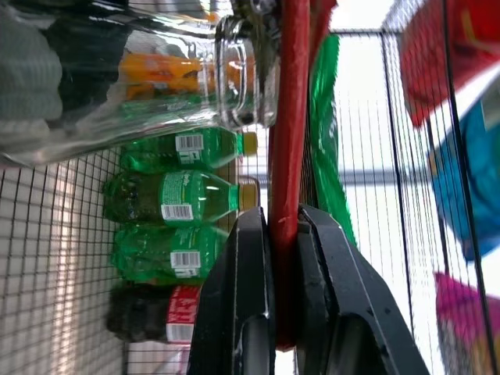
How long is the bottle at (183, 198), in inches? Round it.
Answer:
About 6 in.
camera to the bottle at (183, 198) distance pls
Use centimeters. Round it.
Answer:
About 31 cm.
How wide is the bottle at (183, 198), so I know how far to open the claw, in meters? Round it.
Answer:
About 0.06 m.
